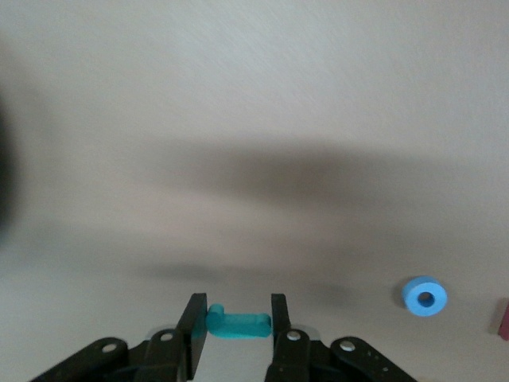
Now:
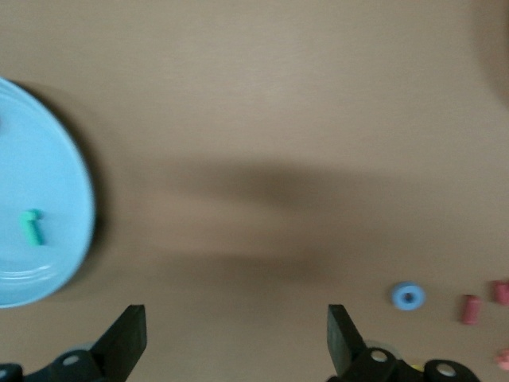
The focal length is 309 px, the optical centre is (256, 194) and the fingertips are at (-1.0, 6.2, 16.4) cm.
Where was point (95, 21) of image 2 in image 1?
out of view
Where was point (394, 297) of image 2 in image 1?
[407, 297]
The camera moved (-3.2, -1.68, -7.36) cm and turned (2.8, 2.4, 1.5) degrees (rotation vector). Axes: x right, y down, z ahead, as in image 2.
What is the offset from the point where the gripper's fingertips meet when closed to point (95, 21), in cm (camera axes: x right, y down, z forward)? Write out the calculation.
In image 1: out of view, so can't triangulate
Depth by eye: about 23.2 cm
Right of the camera: about -12.3 cm
Down from the camera: about -13.1 cm
Offset = (right, down, depth) - fingertips = (-12.3, -13.1, 23.2) - (-1.0, 6.2, 16.4) = (-11.3, -19.3, 6.8) cm
Would closing now pinch that exact spot? no
